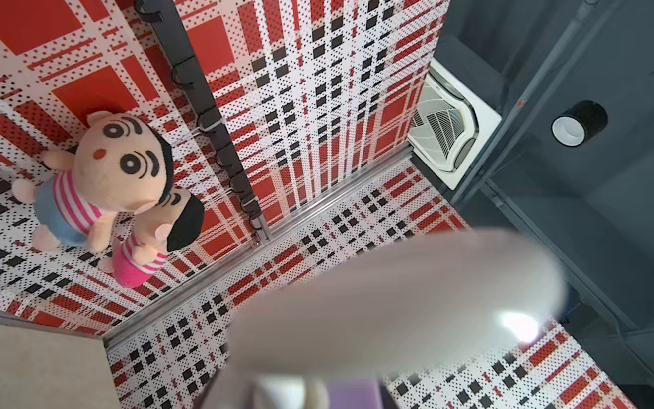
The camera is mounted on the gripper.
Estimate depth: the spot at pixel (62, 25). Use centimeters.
Roughly 30.8 cm from the viewpoint.
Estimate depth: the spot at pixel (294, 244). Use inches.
36.7 in or so.
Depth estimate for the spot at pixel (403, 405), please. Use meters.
It's about 0.082 m away.
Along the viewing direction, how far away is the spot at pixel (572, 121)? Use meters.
Roughly 1.797 m.
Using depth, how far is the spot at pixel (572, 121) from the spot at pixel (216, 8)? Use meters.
It's about 1.954 m.
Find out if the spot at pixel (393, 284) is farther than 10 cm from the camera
no
